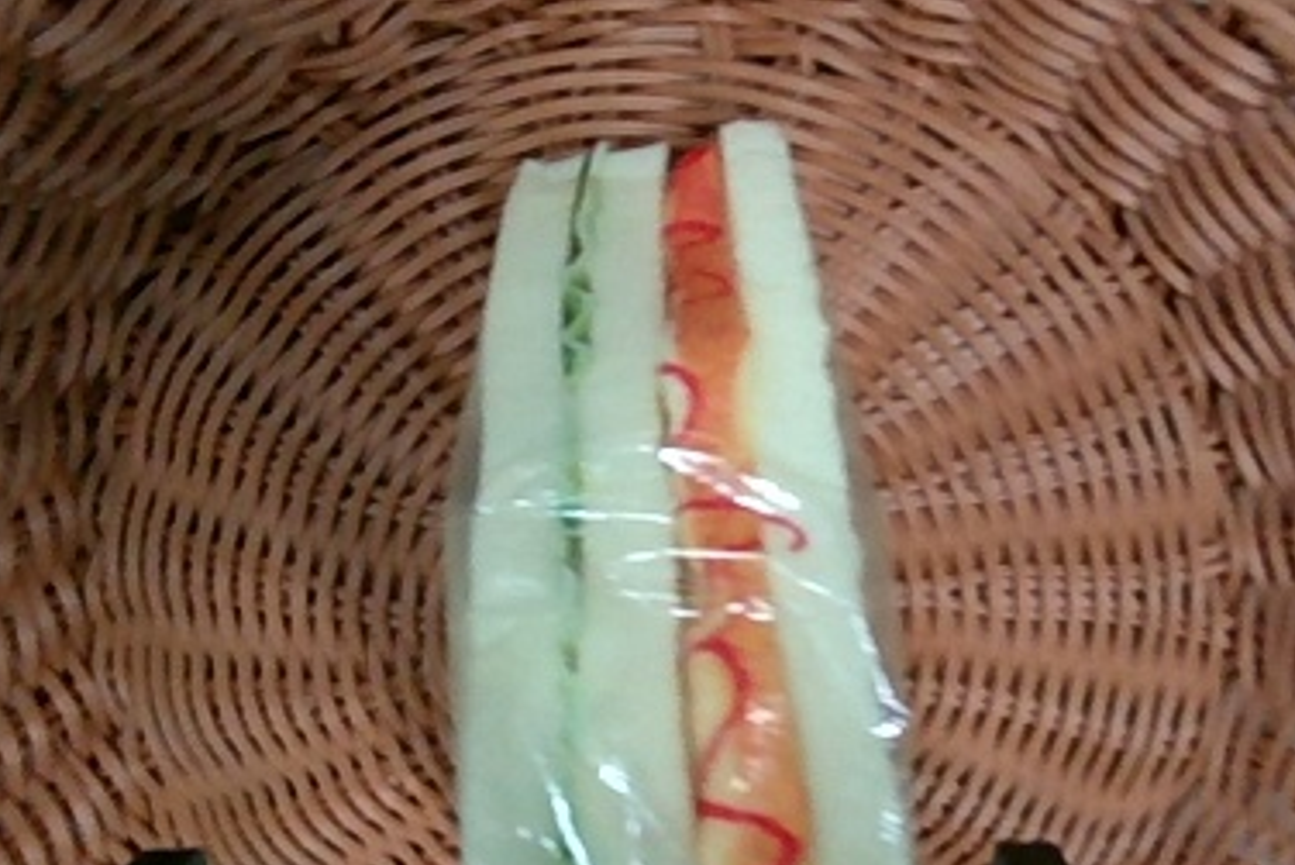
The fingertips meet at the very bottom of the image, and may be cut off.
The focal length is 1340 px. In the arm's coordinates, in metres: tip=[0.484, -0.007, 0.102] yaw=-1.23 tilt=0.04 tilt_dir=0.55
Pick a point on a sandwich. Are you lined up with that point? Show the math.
Sandwich: pixel (683, 618)
Spot straight below the gripper: (674, 851)
Error right in the image ≈ 0.001 m
Error up in the image ≈ 0.028 m
Image right, in the arm's axes = (cos(yaw), sin(yaw)) = (cos(-1.23), sin(-1.23)) = (0.334, -0.942)
Image up, in the arm's axes = (-sin(yaw), cos(yaw)) = (0.942, 0.334)
Move = error right × image right + error up × image up = 0.001 × (0.334, -0.942) + 0.028 × (0.942, 0.334) = (0.027, 0.008) m
Target = tip + move = (0.484, -0.007) + (0.027, 0.008) = (0.511, 0.001) m
Distance to move = √(0.027² + 0.008²) = 0.028 m
Lined up (within 0.02 m)? 0.028 ≥ 0.02, so no
